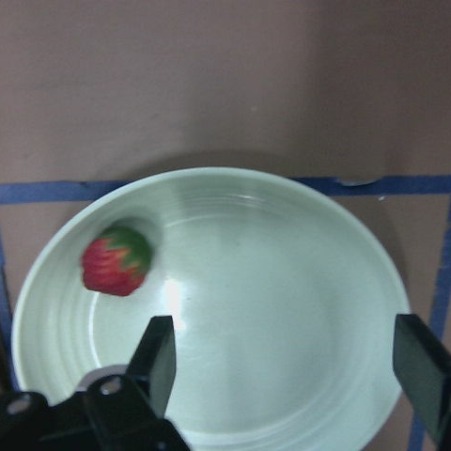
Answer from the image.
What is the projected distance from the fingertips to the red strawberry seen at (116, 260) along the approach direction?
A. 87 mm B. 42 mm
B
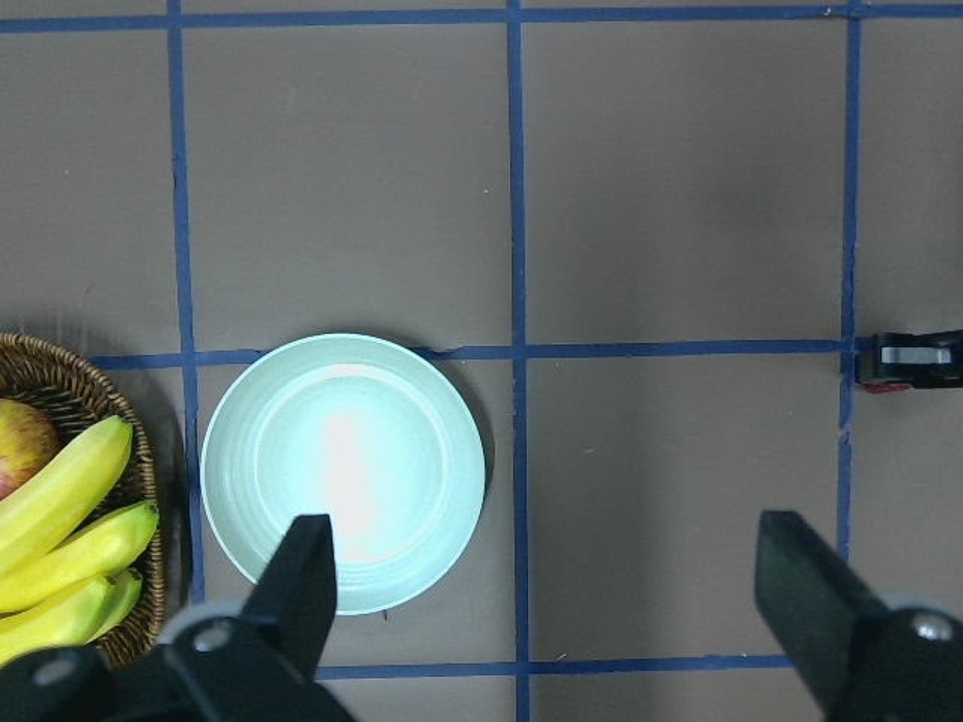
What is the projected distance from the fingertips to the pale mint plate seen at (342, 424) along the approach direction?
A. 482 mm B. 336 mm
B
